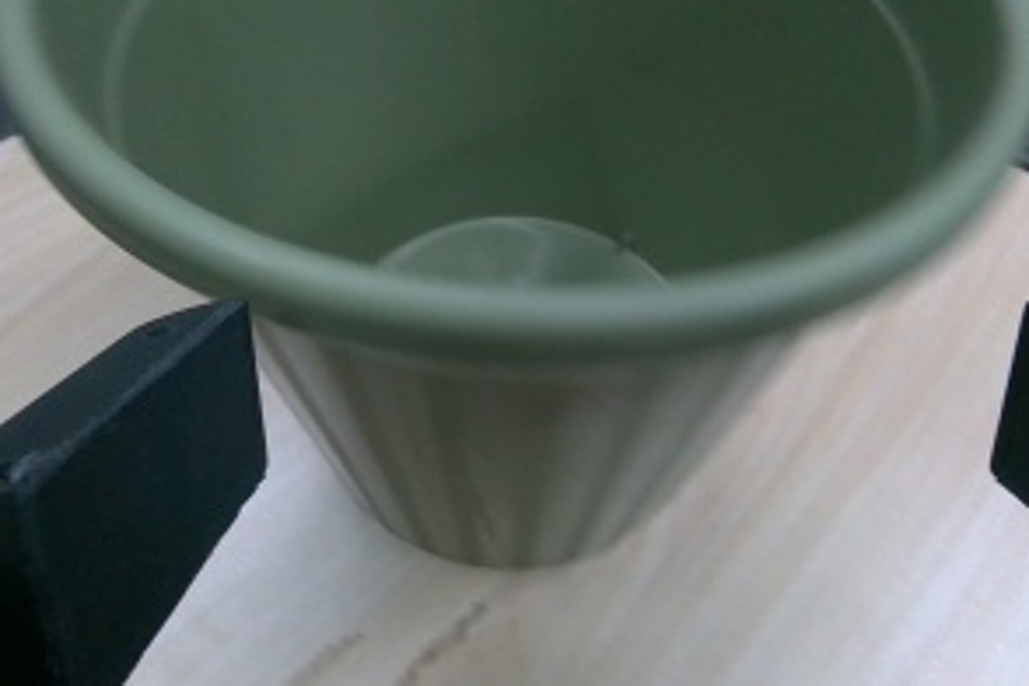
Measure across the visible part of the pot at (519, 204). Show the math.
True size ≈ 16.1 cm
Edges: (82, 210), (978, 210)
Size in pixels = 978 − 82 = 896 px
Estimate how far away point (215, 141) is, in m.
0.23
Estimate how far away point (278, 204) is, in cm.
26.0
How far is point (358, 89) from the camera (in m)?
0.28
